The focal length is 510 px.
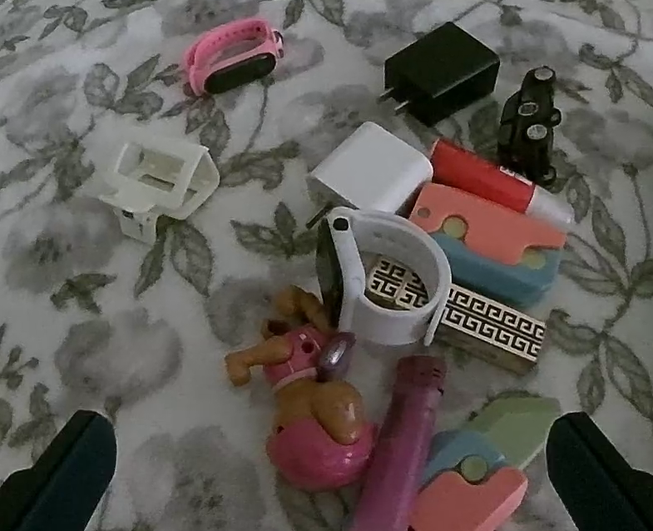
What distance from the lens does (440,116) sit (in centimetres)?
26.7

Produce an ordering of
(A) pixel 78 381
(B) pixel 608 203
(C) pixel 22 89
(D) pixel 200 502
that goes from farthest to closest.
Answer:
(C) pixel 22 89
(B) pixel 608 203
(A) pixel 78 381
(D) pixel 200 502

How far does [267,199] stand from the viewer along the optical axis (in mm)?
255

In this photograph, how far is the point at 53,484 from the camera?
7.7 cm

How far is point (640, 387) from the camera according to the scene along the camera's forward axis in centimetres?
20.0

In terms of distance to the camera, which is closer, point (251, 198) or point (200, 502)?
point (200, 502)

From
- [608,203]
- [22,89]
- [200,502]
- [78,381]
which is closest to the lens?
[200,502]

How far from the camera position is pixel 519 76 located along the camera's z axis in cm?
28.5

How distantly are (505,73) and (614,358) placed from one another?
181 millimetres

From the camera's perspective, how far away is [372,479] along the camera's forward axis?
6.75 inches

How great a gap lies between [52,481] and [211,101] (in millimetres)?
252

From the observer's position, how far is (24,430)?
0.21 meters

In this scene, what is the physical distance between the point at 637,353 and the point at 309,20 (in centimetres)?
28.0

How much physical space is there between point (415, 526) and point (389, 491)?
19 mm

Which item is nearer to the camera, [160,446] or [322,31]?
[160,446]

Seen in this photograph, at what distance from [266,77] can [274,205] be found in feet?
0.31

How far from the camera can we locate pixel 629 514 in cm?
7.1

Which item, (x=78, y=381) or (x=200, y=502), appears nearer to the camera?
(x=200, y=502)

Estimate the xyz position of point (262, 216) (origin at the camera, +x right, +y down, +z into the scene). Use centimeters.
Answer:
(-3.2, -2.4, 25.1)

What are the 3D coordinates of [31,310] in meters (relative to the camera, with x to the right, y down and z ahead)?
(-0.154, 0.023, 0.235)

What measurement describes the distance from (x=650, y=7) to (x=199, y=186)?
0.37 m

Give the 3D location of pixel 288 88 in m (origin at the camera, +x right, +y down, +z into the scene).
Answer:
(-0.023, -0.104, 0.288)

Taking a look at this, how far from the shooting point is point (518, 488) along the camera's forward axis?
169 mm
